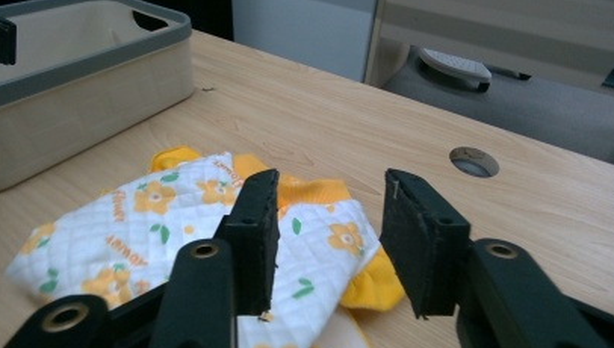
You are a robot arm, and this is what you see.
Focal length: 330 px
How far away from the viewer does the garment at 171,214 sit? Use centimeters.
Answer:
about 23.6 centimeters
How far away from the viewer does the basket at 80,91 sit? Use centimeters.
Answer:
about 28.9 centimeters
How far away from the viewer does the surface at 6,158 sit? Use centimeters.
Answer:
about 26.7 centimeters
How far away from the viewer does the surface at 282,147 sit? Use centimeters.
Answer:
about 34.3 centimeters
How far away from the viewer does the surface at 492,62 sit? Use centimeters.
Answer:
about 117.5 centimeters
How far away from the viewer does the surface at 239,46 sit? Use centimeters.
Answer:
about 53.7 centimeters
